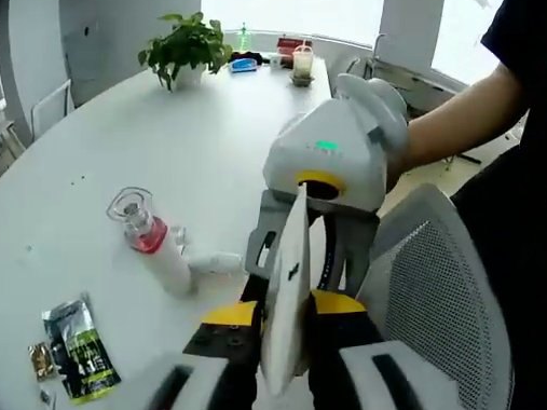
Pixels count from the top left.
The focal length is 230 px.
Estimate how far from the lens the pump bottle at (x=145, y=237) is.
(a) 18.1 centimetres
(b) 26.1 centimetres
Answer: (a) 18.1 centimetres
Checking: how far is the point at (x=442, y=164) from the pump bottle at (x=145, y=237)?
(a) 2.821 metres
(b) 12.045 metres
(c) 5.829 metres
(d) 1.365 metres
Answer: (a) 2.821 metres
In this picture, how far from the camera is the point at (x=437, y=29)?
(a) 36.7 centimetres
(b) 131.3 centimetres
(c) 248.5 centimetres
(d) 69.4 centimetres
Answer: (b) 131.3 centimetres
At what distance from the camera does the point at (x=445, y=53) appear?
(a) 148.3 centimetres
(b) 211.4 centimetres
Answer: (a) 148.3 centimetres
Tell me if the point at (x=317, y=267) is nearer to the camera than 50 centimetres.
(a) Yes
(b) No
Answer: (a) Yes
